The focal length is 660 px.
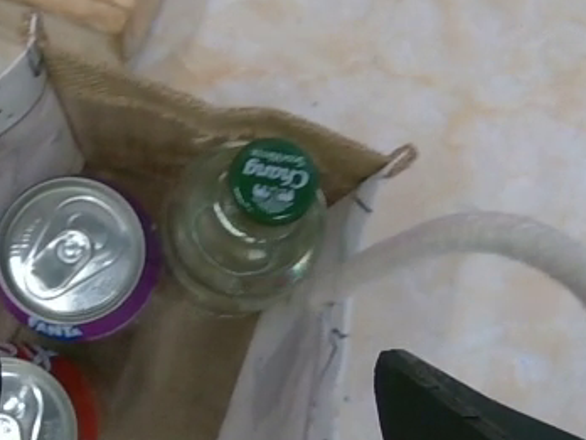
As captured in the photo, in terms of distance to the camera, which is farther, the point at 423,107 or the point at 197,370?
the point at 423,107

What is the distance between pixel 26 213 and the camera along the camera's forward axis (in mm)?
232

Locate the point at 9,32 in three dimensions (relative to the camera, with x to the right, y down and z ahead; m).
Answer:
(-0.154, -0.102, 0.349)

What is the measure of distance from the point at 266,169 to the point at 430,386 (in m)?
0.092

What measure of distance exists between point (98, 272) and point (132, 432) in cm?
12.9

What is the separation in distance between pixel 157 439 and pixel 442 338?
166 mm

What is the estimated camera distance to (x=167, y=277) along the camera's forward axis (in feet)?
1.127

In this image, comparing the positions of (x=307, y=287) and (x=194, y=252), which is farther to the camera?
(x=307, y=287)

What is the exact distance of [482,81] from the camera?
1.362 ft

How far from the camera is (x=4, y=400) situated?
8.36 inches

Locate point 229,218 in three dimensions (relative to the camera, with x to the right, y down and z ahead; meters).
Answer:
(-0.021, 0.000, 0.215)

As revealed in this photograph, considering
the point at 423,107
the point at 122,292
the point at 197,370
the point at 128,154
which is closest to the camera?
the point at 122,292

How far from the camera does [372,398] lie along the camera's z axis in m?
0.361

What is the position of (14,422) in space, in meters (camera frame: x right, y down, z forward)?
(-0.095, 0.069, 0.212)

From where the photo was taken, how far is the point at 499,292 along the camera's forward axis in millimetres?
389

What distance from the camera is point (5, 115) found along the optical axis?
213mm

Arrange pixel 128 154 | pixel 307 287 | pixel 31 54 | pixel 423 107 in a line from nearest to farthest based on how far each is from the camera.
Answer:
pixel 31 54 < pixel 307 287 < pixel 128 154 < pixel 423 107

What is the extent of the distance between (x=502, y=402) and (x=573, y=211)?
0.120m

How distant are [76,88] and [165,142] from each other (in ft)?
0.155

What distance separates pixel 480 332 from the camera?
38.2 centimetres

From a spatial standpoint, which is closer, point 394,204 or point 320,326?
point 320,326

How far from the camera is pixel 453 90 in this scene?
0.410 metres

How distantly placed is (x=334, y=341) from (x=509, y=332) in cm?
20.7
